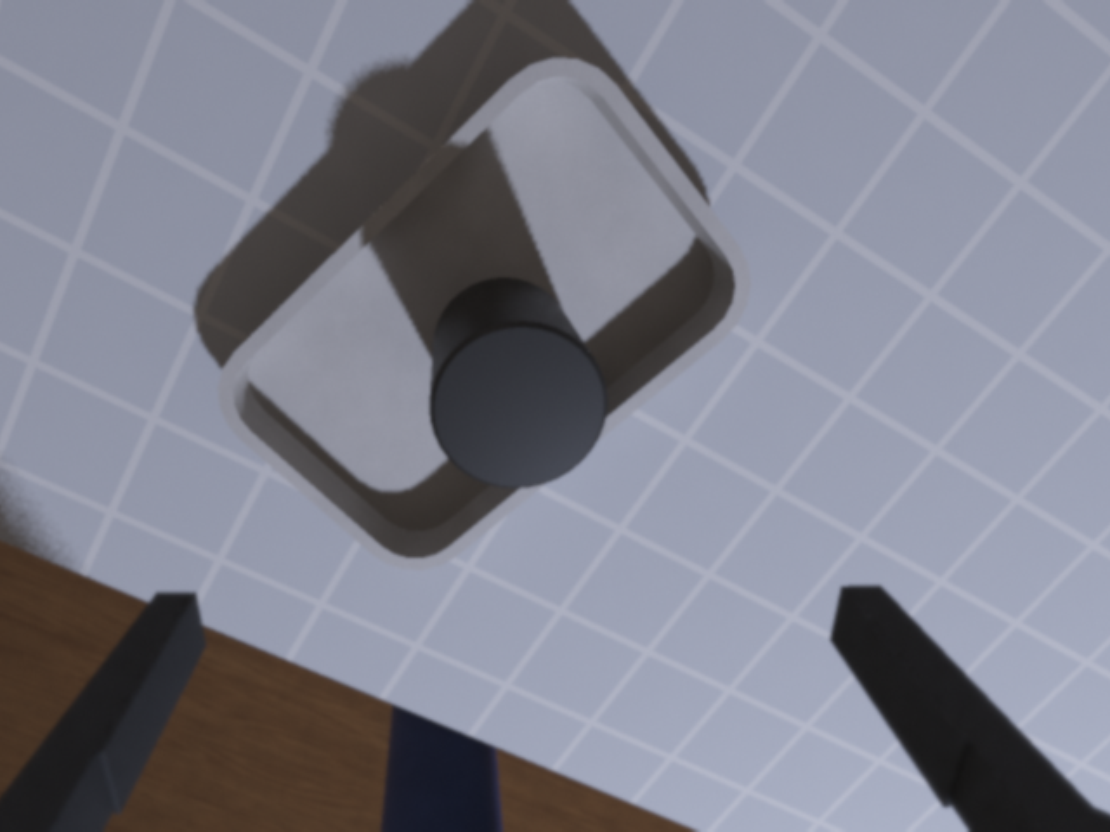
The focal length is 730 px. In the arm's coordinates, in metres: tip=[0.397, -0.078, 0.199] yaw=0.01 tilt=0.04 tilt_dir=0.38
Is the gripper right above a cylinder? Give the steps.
Cylinder: pixel (514, 385)
Spot straight below the gripper: (483, 387)
Error right in the picture ≈ 0.009 m
Error up in the picture ≈ 0.001 m
Picture right, in the arm's axes = (cos(yaw), sin(yaw)) = (cos(0.01), sin(0.01)) = (1.000, 0.010)
Picture up, in the arm's axes = (-sin(yaw), cos(yaw)) = (-0.010, 1.000)
Move = error right × picture right + error up × picture up = 0.009 × (1.000, 0.010) + 0.001 × (-0.010, 1.000) = (0.009, 0.001) m
Goal = tip + move = (0.397, -0.078) + (0.009, 0.001) = (0.406, -0.077) m
Length of the move = √(0.009² + 0.001²) = 0.009 m
Lined up (within 0.02 m)? 0.009 < 0.02, so yes
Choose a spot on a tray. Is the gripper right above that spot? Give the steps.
Tray: pixel (488, 215)
Spot straight below the gripper: (483, 387)
Error right in the picture ≈ 0.005 m
Error up in the picture ≈ 0.039 m
Picture right, in the arm's axes = (cos(yaw), sin(yaw)) = (cos(0.01), sin(0.01)) = (1.000, 0.010)
Picture up, in the arm's axes = (-sin(yaw), cos(yaw)) = (-0.010, 1.000)
Move = error right × picture right + error up × picture up = 0.005 × (1.000, 0.010) + 0.039 × (-0.010, 1.000) = (0.005, 0.039) m
Goal = tip + move = (0.397, -0.078) + (0.005, 0.039) = (0.402, -0.039) m
Length of the move = √(0.005² + 0.039²) = 0.039 m
Lined up (within 0.02 m)? 0.039 ≥ 0.02, so no
